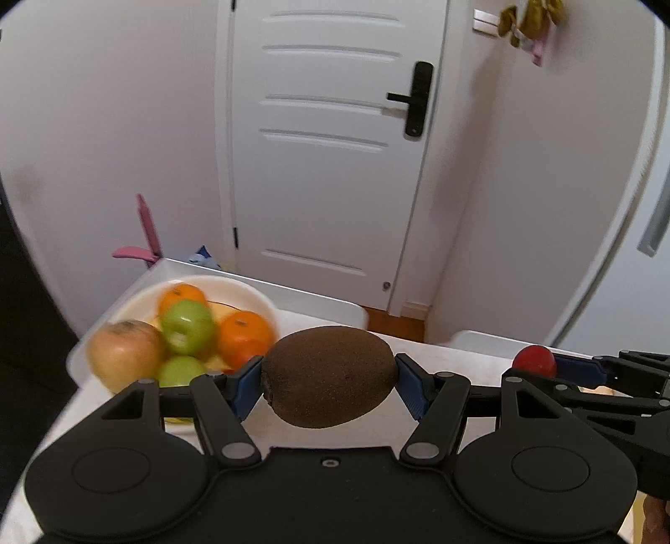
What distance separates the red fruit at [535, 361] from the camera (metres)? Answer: 0.155 m
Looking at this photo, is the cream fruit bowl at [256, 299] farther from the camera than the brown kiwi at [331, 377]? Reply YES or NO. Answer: YES
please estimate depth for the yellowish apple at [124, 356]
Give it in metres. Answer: 0.207 m
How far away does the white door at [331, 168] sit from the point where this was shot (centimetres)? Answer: 113.2 cm
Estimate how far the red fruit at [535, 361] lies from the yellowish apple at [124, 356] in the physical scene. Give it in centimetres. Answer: 29.4 cm
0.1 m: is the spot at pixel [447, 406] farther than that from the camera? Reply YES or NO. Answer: NO
